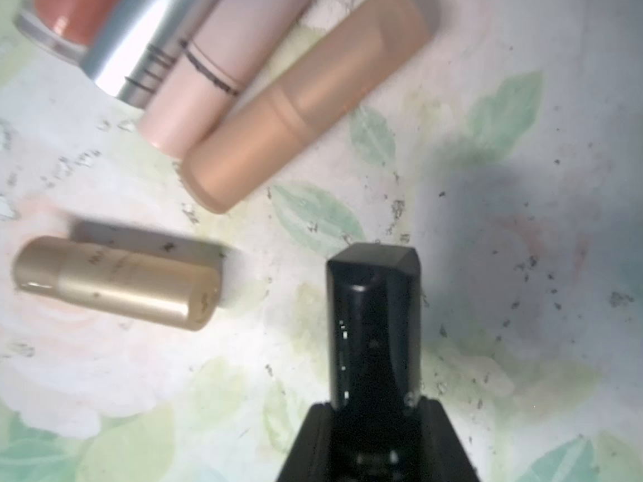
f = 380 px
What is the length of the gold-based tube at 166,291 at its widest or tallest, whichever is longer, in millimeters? roughly 69 millimeters
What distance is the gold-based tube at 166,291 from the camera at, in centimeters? roughly 12.3 centimeters
